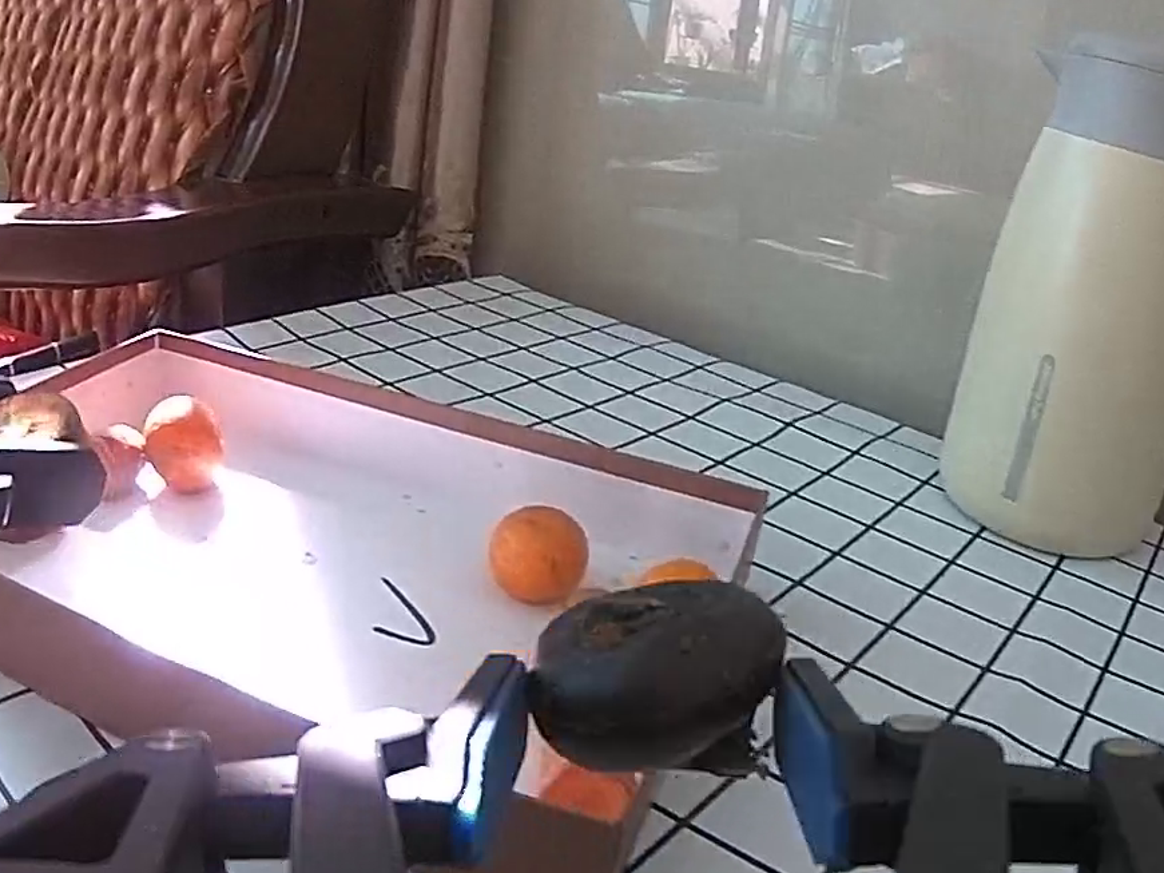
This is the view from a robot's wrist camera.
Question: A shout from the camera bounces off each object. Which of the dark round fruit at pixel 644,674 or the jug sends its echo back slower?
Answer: The jug.

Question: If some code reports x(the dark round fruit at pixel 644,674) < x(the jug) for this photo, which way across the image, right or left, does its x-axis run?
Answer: Right.

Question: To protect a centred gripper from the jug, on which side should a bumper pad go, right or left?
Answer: Right.

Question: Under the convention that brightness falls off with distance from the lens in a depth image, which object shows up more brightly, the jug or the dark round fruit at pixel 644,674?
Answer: The dark round fruit.

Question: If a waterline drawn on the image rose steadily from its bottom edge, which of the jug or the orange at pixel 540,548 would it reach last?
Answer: The jug.

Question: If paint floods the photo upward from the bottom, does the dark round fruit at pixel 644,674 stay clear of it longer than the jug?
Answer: No.

